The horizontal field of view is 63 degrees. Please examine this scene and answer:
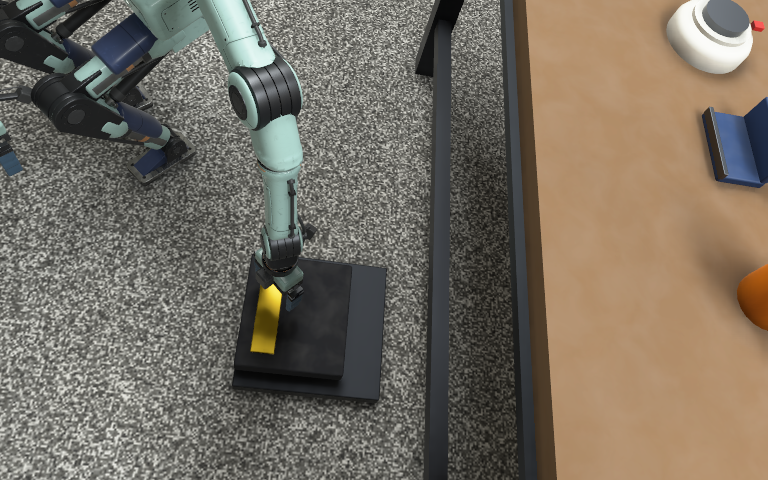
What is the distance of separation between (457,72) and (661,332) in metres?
1.39

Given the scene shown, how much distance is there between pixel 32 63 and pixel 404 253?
916mm

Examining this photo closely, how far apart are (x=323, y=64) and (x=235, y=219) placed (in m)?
0.56

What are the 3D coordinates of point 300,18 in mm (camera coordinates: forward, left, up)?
(1875, 248, 657)

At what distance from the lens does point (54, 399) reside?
129.6cm

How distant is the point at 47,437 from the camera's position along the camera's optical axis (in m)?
1.26

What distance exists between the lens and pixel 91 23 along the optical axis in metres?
1.73

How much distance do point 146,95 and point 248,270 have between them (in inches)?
21.55

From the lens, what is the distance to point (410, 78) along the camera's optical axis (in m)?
1.85

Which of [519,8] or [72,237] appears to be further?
[72,237]

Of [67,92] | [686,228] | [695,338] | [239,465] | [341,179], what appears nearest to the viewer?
[695,338]

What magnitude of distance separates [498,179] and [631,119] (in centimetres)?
97.9

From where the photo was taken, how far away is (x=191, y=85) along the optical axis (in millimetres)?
1698

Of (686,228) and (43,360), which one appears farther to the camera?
(43,360)

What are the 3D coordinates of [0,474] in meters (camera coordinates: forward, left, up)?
(1.220, 0.740, -0.452)

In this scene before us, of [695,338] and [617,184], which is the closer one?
[695,338]

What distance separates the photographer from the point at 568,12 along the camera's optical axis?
0.84 metres

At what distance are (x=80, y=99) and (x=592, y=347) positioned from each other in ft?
3.28

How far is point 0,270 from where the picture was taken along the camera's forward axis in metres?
1.39

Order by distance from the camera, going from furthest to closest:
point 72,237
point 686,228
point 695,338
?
1. point 72,237
2. point 686,228
3. point 695,338

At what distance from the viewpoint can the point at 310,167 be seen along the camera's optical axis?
1655mm

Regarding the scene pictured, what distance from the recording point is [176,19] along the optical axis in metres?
1.10

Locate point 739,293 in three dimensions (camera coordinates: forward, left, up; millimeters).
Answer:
(683, -384, -58)
